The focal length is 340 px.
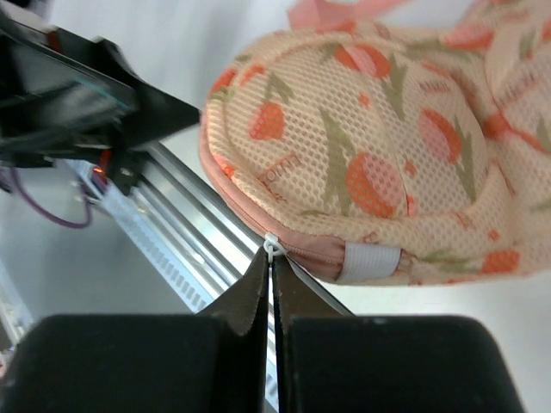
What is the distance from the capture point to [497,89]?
0.671 ft

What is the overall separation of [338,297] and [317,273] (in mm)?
178

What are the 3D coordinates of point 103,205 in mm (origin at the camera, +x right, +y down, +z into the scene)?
(-249, -3, 490)

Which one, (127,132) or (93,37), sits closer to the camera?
(127,132)

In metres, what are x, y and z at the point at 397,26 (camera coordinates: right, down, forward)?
(0.094, -0.138, 0.254)

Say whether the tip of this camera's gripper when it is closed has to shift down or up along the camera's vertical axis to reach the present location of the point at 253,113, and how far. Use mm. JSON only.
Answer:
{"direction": "up", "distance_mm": 65}

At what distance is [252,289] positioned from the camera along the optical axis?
3.77 inches

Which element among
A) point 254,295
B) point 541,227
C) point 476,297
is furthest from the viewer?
point 476,297

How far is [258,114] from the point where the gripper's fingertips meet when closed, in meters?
0.065

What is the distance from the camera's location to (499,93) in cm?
20.4

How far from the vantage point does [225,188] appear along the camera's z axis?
141 millimetres

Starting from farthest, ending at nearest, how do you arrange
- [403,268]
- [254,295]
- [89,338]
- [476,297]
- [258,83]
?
1. [476,297]
2. [258,83]
3. [403,268]
4. [254,295]
5. [89,338]

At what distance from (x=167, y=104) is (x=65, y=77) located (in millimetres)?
96

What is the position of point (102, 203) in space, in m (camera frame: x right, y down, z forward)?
(-0.253, -0.006, 0.493)

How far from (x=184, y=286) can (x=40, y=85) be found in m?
0.269

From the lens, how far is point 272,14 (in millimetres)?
314

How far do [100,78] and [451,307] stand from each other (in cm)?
27.9

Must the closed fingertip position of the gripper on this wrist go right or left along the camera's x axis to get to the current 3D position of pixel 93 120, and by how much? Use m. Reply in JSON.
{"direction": "left", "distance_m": 0.104}

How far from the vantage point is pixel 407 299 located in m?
0.263

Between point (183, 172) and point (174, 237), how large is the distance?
0.081 metres

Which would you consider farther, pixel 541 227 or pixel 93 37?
pixel 93 37

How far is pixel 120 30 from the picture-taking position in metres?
0.447

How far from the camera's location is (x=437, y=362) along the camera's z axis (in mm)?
31

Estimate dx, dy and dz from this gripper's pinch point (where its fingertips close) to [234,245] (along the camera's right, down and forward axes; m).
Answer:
(-0.040, 0.020, 0.209)

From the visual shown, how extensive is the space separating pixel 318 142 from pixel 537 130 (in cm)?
14.3

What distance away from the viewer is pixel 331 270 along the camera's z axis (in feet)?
0.423

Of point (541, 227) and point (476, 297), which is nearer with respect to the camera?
point (541, 227)
